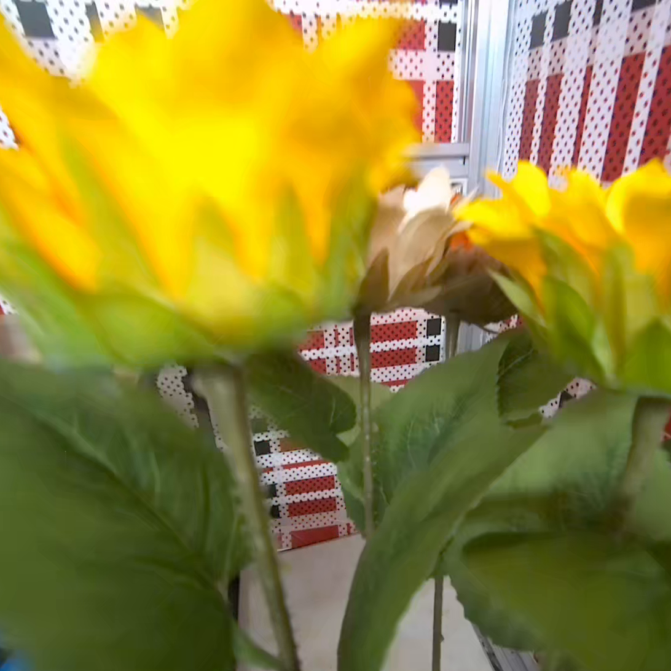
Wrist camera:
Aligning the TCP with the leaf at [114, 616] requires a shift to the left.
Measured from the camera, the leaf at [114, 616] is 2.6 inches away.
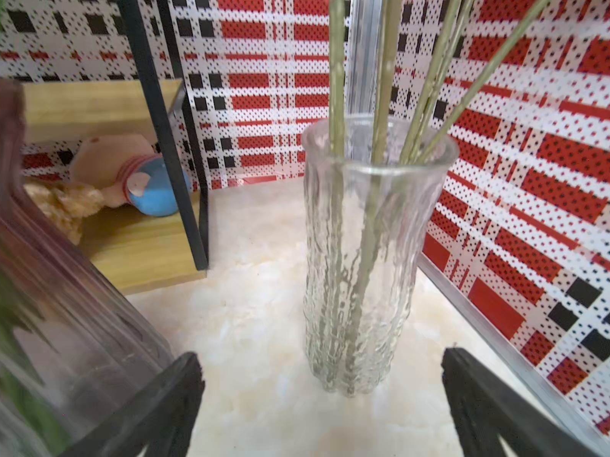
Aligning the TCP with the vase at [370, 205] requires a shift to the right.
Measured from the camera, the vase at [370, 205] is 4.5 inches away.
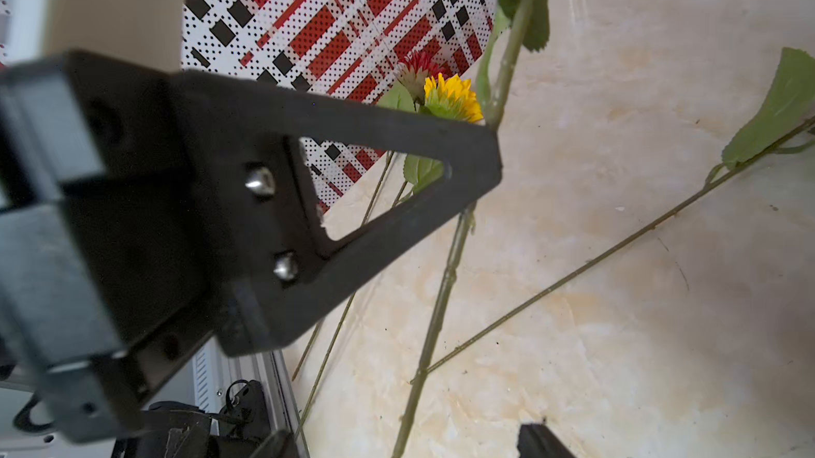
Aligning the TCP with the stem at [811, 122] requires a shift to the right.
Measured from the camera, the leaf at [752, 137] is 11.1 inches away.
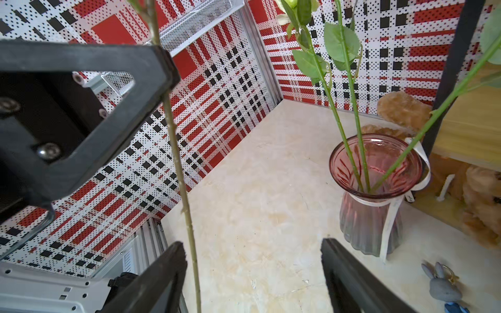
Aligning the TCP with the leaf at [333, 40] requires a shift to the right.
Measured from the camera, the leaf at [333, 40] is 9.1 inches away.
